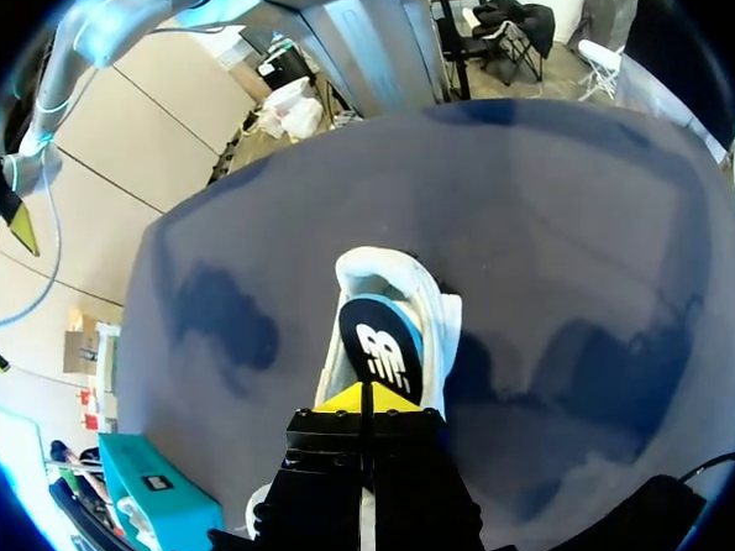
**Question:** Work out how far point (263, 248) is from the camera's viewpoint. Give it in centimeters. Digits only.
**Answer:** 36.3

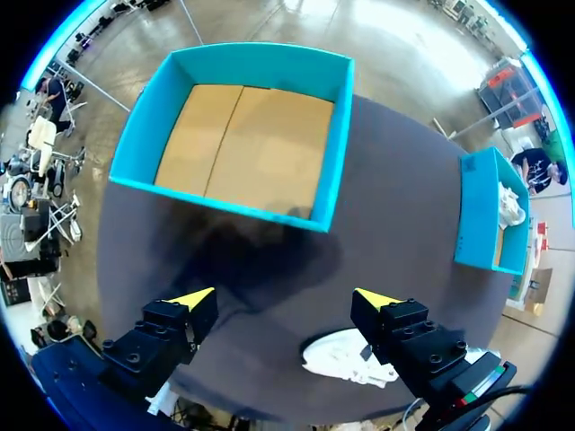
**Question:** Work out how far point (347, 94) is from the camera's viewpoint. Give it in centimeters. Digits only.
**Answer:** 21.8

